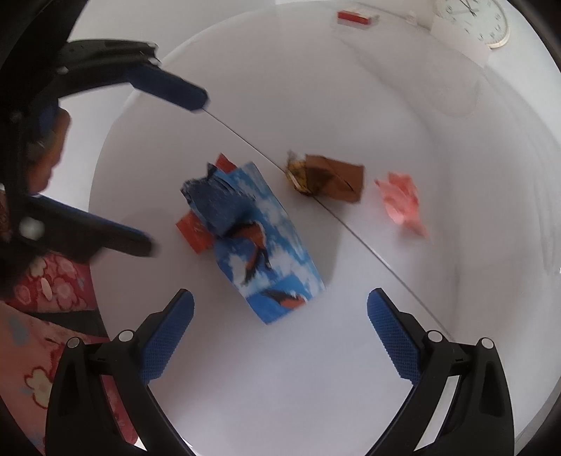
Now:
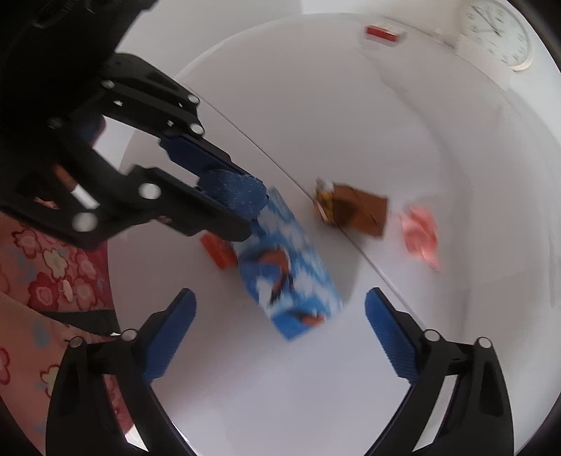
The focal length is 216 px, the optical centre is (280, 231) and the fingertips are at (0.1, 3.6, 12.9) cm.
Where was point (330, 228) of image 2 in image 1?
[304, 198]
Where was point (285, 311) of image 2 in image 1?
[262, 292]
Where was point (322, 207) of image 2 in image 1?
[294, 176]
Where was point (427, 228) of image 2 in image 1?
[407, 191]
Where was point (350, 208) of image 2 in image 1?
[324, 175]
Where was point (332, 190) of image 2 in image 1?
[303, 159]
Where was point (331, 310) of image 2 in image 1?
[311, 290]
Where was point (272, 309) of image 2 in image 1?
[248, 290]
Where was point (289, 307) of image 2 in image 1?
[265, 287]
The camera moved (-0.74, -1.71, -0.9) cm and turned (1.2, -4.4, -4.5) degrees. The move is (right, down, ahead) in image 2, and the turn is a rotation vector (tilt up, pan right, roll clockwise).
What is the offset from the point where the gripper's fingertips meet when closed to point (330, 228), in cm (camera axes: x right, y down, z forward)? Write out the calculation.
Match in image 1: (304, 198)
Lens distortion: small
Corrected for the turn = (304, 198) rotated by (-1.2, 4.4, 4.5) degrees = (323, 205)
Parallax in y = 205 - 228 = -23 px
Pixels from centre = 205 - 231 = -26 px
Depth = (focal length * move down - pixels from centre * move ahead) / parallax = (216 * (-1.71) - (-26) * (-0.9)) / (-23) = (-369.36 - 23.4) / (-23) = -392.76 / (-23) = 17.1 cm
Right of the camera = (x - centre x) * depth / focal length = (330 - 280) * 17.1 / 216 = 4.0 cm
Down from the camera = (y - centre y) * depth / focal length = (228 - 231) * 17.1 / 216 = -0.2 cm
Offset = (right, down, depth) - fingertips = (4.0, -0.2, 17.1) - (0.1, 3.6, 12.9) = (3.9, -3.8, 4.2) cm
Would closing now pinch that exact spot? no
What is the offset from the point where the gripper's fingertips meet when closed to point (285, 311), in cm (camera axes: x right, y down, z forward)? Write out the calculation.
Match in image 1: (262, 292)
Lens distortion: too large to triangulate
Depth by eye ≈ 13.2 cm
Right of the camera ≈ 0.3 cm
Down from the camera ≈ 5.2 cm
Offset = (right, down, depth) - fingertips = (0.3, 5.2, 13.2) - (0.1, 3.6, 12.9) = (0.2, 1.6, 0.3) cm
Would closing now pinch that exact spot? maybe
